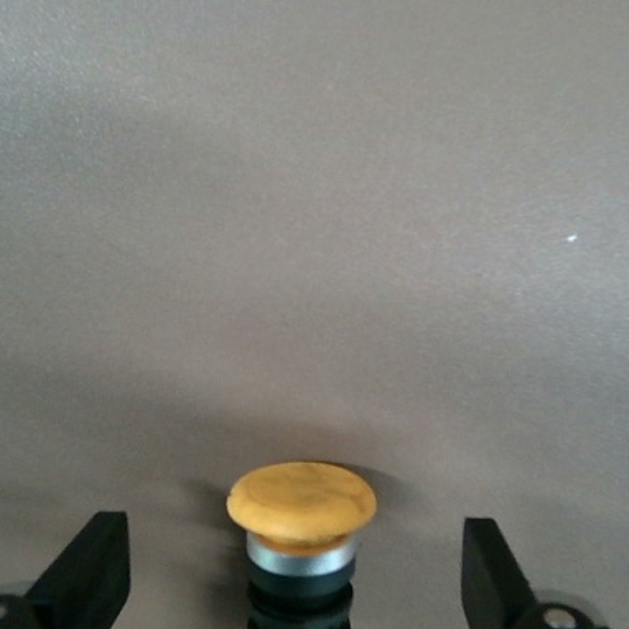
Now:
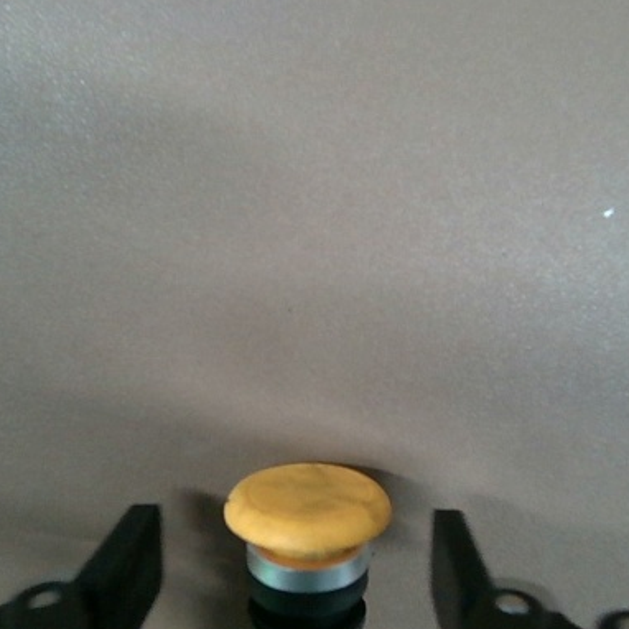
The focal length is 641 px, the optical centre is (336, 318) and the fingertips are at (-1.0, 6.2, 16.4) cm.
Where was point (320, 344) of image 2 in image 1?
[312, 354]
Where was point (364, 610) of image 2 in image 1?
[352, 592]
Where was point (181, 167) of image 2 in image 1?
[176, 183]
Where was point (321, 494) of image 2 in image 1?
[314, 489]
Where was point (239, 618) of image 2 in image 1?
[239, 599]
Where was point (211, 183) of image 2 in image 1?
[202, 198]
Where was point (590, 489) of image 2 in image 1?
[558, 485]
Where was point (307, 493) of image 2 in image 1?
[301, 487]
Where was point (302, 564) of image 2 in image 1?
[297, 550]
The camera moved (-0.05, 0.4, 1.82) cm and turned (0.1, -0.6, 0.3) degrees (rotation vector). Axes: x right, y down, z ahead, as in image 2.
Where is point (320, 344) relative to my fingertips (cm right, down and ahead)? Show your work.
In image 1: (312, 354)
Lens distortion: small
Corrected for the turn = (312, 354) rotated by (-0.1, 0.6, -0.3) degrees = (319, 355)
Parallax in y = 355 - 344 = 11 px
Pixels from centre = 355 - 318 = 37 px
Depth = (focal length × move down - pixels from centre × move ahead) / parallax = (641 × 0.4 - 37 × 1.82) / 11 = (256.4 - 67.34) / 11 = 189.06 / 11 = 17.2 cm
Right of the camera = (x - centre x) × depth / focal length = (320 - 336) × 17.2 / 641 = -0.4 cm
Down from the camera = (y - centre y) × depth / focal length = (344 - 318) × 17.2 / 641 = 0.7 cm
From the fingertips = (right, down, depth) - fingertips = (-0.4, 0.7, 17.2) - (-1.0, 6.2, 16.4) = (0.6, -5.5, 0.8) cm
Between the fingers? no
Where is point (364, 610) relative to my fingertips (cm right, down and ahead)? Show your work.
In image 1: (352, 592)
Lens distortion: small
Corrected for the turn = (352, 592) rotated by (-0.1, 0.6, -0.3) degrees = (360, 593)
Parallax in y = 593 - 610 = -17 px
Pixels from centre = 593 - 318 = 275 px
Depth = (focal length × move down - pixels from centre × move ahead) / parallax = (641 × 0.4 - 275 × 1.82) / (-17) = (256.4 - 500.5) / (-17) = -244.1 / (-17) = 14.4 cm
Right of the camera = (x - centre x) × depth / focal length = (364 - 336) × 14.4 / 641 = 0.6 cm
Down from the camera = (y - centre y) × depth / focal length = (610 - 318) × 14.4 / 641 = 6.6 cm
From the fingertips = (right, down, depth) - fingertips = (0.6, 6.6, 14.4) - (-1.0, 6.2, 16.4) = (1.6, 0.4, -2.0) cm
Between the fingers? yes
